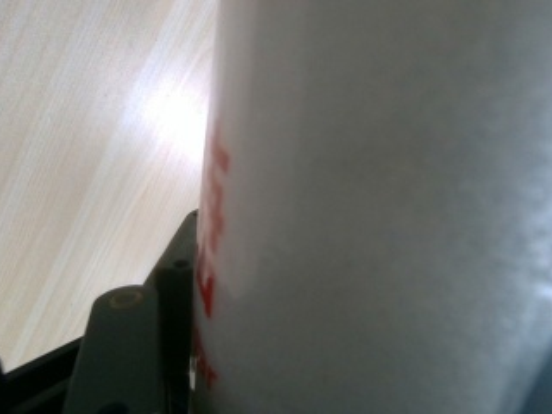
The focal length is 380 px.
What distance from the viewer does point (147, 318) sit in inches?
2.93

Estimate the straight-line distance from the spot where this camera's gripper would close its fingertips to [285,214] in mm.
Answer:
56

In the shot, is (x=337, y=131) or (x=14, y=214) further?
(x=14, y=214)

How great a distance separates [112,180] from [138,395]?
8.39 inches

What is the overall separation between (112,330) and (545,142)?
3.01 inches

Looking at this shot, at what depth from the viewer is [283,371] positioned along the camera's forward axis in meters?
0.062

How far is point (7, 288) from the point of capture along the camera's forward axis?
0.202 meters

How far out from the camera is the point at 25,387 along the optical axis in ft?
0.231

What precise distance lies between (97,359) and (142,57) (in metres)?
0.201

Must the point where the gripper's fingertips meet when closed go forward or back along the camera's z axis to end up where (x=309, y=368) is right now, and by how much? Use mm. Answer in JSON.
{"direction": "back", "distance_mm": 52}

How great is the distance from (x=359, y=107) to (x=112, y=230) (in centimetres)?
25.9

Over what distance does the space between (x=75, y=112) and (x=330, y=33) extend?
0.601 ft

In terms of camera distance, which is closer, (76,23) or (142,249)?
(76,23)

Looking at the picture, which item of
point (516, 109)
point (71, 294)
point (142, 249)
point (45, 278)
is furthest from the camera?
point (142, 249)

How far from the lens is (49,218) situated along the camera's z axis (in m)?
0.208

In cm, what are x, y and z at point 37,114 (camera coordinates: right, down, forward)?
(-11.1, -4.3, 17.3)

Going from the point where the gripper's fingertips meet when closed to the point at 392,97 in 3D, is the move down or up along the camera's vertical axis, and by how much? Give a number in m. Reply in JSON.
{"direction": "up", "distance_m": 0.021}

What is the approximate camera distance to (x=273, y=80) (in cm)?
5.6

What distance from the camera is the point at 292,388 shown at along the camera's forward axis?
6.2 cm

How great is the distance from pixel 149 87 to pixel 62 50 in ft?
0.231

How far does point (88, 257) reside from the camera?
0.259m

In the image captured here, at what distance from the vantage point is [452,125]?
0.158 feet

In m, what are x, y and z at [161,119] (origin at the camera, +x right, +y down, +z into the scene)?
(-0.083, -0.063, 0.269)

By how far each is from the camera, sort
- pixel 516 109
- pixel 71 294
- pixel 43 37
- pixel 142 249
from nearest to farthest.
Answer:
pixel 516 109 → pixel 43 37 → pixel 71 294 → pixel 142 249

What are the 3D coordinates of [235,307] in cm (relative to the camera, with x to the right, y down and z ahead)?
(-0.7, 1.8, 6.6)

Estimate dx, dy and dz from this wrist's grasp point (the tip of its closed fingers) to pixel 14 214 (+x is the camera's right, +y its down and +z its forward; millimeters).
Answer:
(-139, -3, 73)
